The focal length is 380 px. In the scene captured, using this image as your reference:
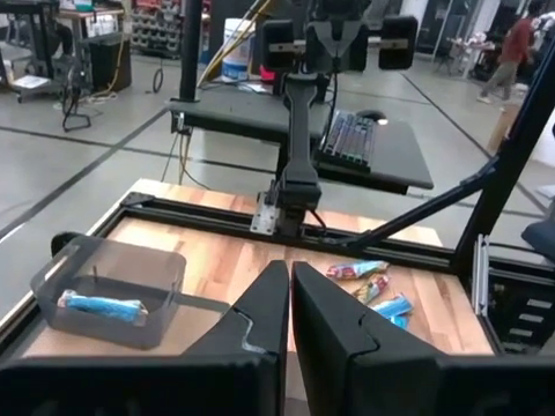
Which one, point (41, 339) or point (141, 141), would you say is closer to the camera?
point (41, 339)

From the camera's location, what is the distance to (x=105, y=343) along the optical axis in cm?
52.2

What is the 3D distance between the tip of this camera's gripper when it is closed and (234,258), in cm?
63.9

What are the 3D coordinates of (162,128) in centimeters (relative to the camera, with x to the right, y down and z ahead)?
(-114.4, -78.5, 365.3)

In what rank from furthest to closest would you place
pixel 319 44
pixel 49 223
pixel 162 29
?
pixel 162 29 > pixel 49 223 > pixel 319 44

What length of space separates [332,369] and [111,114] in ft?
13.957

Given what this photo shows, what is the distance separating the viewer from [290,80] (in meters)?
0.829

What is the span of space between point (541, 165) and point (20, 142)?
4.918 metres

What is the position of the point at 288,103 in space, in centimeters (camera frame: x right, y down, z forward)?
(2.3, -23.0, 82.9)

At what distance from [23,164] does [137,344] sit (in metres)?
2.817

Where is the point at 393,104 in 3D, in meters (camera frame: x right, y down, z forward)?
(1.508, -1.352, 4.993)

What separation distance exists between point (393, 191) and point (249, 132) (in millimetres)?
437

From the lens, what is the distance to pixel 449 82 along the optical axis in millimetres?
5742

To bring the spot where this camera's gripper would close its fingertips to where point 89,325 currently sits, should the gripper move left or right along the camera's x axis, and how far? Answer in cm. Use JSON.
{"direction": "left", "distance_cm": 27.4}

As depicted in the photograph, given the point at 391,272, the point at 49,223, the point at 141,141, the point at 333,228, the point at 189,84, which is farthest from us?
the point at 141,141

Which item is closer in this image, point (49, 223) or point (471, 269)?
point (471, 269)

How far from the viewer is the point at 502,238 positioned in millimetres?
2640

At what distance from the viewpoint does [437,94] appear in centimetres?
540.7

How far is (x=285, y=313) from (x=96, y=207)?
2567 mm

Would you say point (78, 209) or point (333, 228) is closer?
point (333, 228)

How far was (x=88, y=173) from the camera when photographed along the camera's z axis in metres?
2.710

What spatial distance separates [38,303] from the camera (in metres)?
0.507

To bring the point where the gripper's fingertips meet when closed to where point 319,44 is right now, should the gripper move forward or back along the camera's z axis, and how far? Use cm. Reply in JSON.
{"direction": "forward", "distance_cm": 34.0}

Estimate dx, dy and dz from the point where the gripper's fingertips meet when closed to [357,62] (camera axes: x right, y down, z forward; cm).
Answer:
(9.3, -19.6, 35.1)

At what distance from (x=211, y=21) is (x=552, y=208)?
6.664ft

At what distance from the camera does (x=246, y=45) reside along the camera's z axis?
132.1 cm

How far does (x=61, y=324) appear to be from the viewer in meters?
0.525
